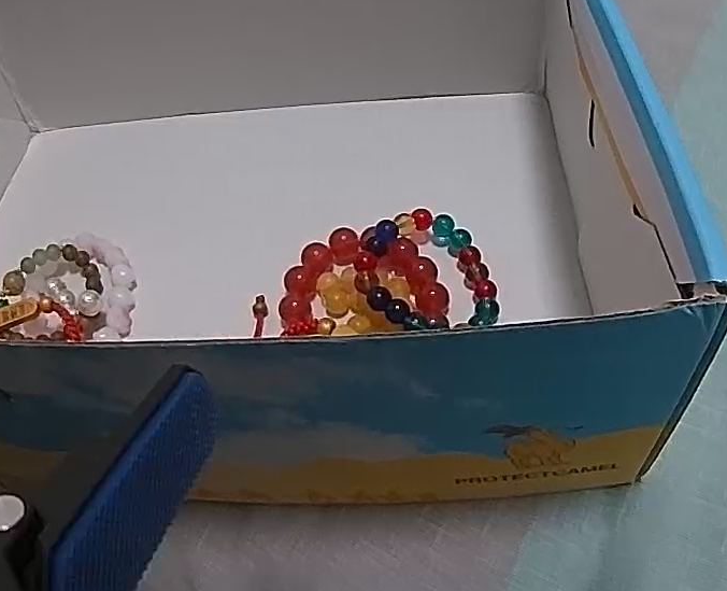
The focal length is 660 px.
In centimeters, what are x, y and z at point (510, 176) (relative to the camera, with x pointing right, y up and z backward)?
(7.1, 5.7, -31.1)

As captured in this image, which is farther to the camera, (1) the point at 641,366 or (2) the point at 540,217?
(2) the point at 540,217

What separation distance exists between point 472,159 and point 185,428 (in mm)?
249

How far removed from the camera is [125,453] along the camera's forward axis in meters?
0.088

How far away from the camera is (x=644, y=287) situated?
17.9 cm

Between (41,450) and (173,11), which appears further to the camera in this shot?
(173,11)

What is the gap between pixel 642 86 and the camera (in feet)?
0.545

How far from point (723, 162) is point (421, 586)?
0.250 meters

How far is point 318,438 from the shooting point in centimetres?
18.0

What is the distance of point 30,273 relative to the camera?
296 millimetres

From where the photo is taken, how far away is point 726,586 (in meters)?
0.185

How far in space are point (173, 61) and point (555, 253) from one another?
0.230m

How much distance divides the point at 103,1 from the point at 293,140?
132mm

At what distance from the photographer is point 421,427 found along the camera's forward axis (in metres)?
0.172

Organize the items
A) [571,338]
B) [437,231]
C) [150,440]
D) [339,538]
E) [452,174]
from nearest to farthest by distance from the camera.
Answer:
[150,440] → [571,338] → [339,538] → [437,231] → [452,174]

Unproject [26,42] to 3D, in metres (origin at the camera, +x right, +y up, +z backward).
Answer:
(-0.206, 0.136, -0.335)

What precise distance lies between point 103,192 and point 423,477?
0.244 metres

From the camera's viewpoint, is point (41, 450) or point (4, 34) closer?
point (41, 450)

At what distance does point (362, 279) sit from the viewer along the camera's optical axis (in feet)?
0.860

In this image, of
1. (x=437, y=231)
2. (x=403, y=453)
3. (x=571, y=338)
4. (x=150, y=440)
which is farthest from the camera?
(x=437, y=231)

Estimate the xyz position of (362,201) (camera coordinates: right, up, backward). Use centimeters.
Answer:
(0.0, 4.4, -31.5)

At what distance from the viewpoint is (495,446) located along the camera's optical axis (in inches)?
7.19

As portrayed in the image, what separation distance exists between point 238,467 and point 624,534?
130 millimetres
